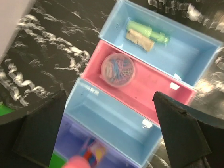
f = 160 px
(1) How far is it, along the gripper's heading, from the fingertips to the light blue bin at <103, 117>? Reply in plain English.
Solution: 6.4 cm along the approach axis.
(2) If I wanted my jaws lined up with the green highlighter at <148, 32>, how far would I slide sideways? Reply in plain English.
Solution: Looks like 6.9 cm right.
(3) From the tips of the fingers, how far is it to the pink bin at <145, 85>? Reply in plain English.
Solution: 17.3 cm in a straight line.
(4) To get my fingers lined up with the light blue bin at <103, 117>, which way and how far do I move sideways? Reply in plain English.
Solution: Just about 1.6 cm left.
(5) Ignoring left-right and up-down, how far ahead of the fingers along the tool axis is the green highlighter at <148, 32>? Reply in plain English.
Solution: It's 16.9 cm.
